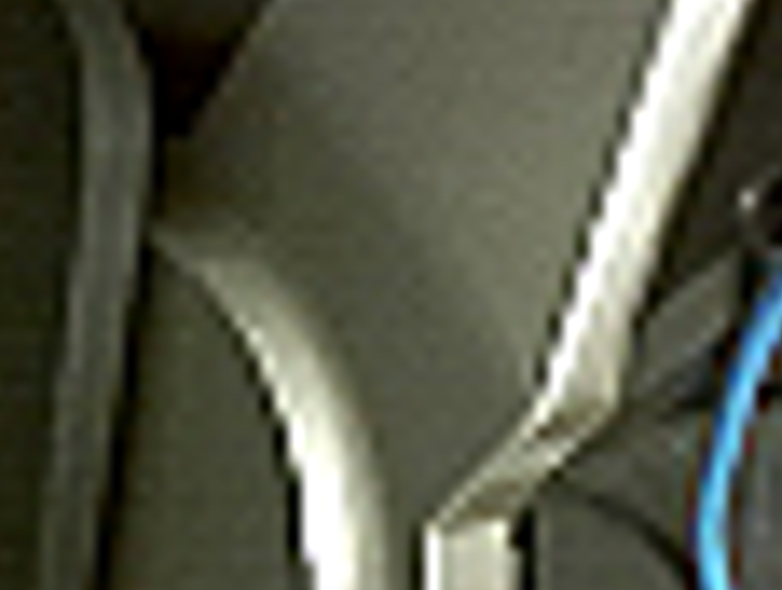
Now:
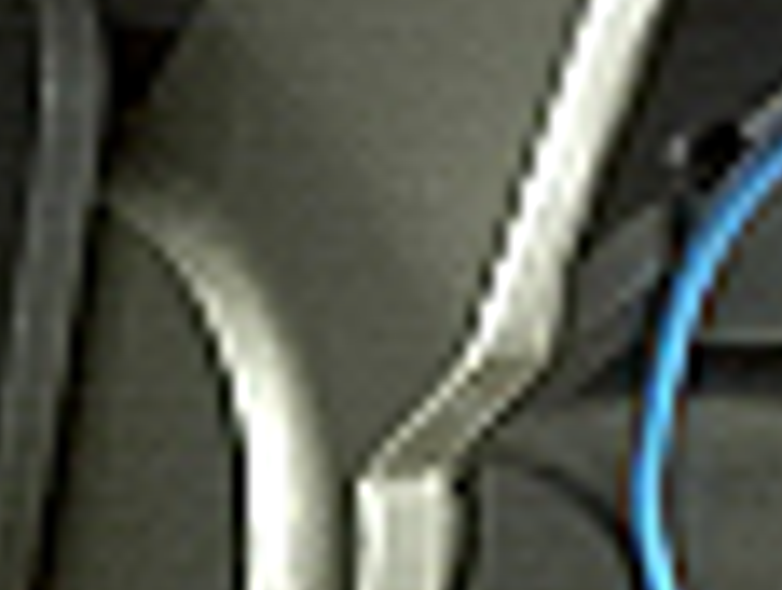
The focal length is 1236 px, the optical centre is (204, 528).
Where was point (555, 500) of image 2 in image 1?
[615, 529]
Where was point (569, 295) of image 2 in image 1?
[637, 349]
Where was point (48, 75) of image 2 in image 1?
[90, 121]
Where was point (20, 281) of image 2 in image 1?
[69, 326]
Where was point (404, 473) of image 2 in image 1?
[471, 519]
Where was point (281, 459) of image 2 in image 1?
[336, 499]
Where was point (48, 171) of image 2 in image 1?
[92, 220]
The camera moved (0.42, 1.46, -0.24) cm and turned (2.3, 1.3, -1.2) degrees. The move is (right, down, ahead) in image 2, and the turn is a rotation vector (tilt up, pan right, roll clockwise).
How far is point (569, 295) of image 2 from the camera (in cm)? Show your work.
Match in image 1: (637, 349)
Lens distortion: small
With the camera's turn undone = (637, 349) rotated by (-2.3, -1.3, 1.2) degrees = (607, 409)
Disparity in y = 409 − 295 = 114 px
Pixels from centre = 409 − 528 = -119 px
Depth = (focal length × move down − pixels from centre × move ahead) ÷ disparity = (1236 × 1.46 − (-119) × (-0.24)) ÷ 114 = (1804.56 − 28.56) ÷ 114 = 1776 ÷ 114 = 15.6 cm
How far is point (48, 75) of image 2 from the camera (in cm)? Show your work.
Match in image 1: (90, 121)
Lens distortion: small
With the camera's turn undone = (90, 121) rotated by (-2.3, -1.3, 1.2) degrees = (71, 172)
Disparity in y = 172 − 75 = 97 px
Pixels from centre = 172 − 528 = -356 px
Depth = (focal length × move down − pixels from centre × move ahead) ÷ disparity = (1236 × 1.46 − (-356) × (-0.24)) ÷ 97 = (1804.56 − 85.44) ÷ 97 = 1719.12 ÷ 97 = 17.7 cm
